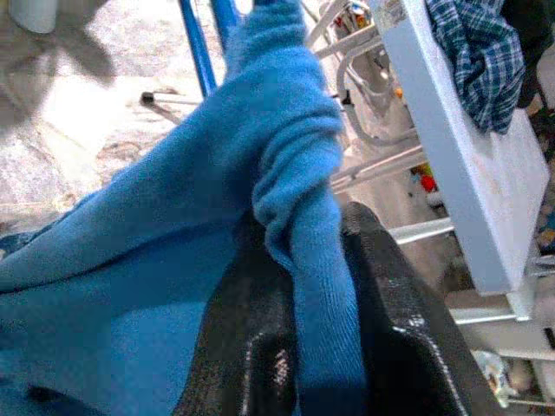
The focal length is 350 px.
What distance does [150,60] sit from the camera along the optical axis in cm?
104.3

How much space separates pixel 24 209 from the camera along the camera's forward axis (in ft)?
2.42

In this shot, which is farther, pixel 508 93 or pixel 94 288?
pixel 508 93

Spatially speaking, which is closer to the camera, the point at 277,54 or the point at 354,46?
the point at 277,54

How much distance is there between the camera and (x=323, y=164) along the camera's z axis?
6.3 centimetres

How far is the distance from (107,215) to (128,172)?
17 millimetres

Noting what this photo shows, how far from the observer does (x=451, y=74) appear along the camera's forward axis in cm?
49.0

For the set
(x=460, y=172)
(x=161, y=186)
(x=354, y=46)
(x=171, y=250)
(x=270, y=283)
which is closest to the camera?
(x=270, y=283)

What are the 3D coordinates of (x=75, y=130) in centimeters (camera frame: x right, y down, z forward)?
(-48.2, -17.6, 84.4)

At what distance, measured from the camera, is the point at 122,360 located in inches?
4.77

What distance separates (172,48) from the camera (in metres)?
1.11

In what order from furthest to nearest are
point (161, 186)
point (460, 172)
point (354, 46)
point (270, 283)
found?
point (354, 46) > point (460, 172) > point (161, 186) > point (270, 283)

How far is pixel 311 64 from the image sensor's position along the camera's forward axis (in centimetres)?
6.9

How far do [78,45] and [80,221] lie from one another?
1.00 metres

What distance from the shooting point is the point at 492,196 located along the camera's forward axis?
0.48 m

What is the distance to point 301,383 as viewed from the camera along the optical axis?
58mm

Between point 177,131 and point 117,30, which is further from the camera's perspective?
point 117,30

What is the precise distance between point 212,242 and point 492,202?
1.586 ft

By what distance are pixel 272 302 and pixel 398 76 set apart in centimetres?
45.7

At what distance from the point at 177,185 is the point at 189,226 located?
0.64 inches

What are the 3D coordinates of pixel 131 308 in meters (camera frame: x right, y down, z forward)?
(-0.049, 0.035, 0.118)

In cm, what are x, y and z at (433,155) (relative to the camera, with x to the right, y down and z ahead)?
(20.1, -6.2, 45.2)
